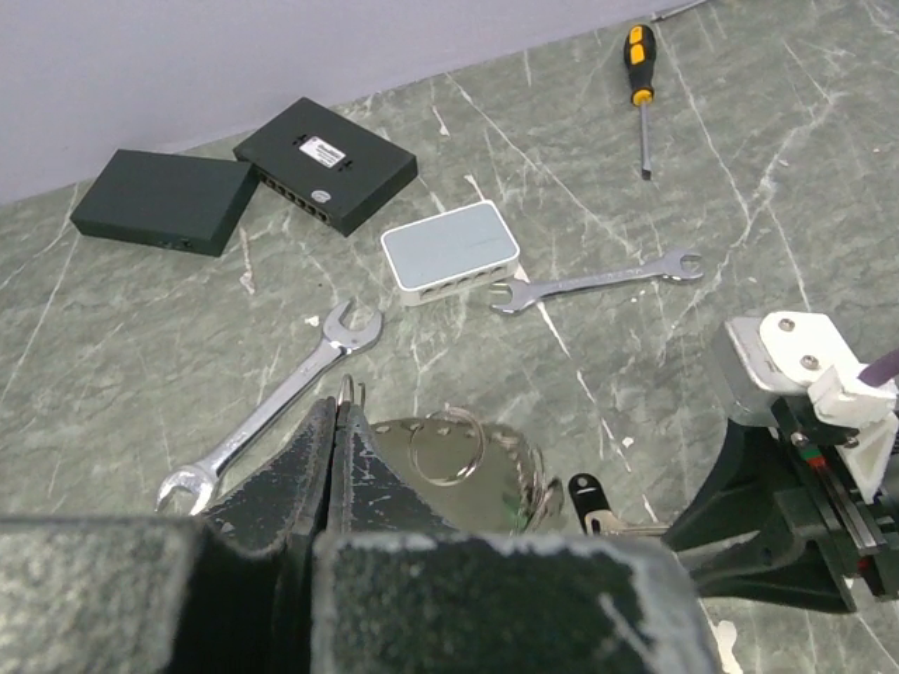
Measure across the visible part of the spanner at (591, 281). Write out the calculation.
Actual size ~ 14.1 cm
Edges: (510, 296), (683, 266)
Apparent size = sqrt((683 - 510)**2 + (296 - 266)**2) = 176 px
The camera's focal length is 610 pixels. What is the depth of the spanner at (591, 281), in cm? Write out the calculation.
Depth = focal length * actual size / apparent size = 610 * 14.1 / 176 = 48.9 cm
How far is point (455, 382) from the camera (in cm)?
46.2
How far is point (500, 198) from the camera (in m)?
0.555
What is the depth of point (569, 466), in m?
0.417
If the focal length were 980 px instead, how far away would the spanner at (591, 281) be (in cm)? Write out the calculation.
Depth = focal length * actual size / apparent size = 980 * 14.1 / 176 = 78.5 cm
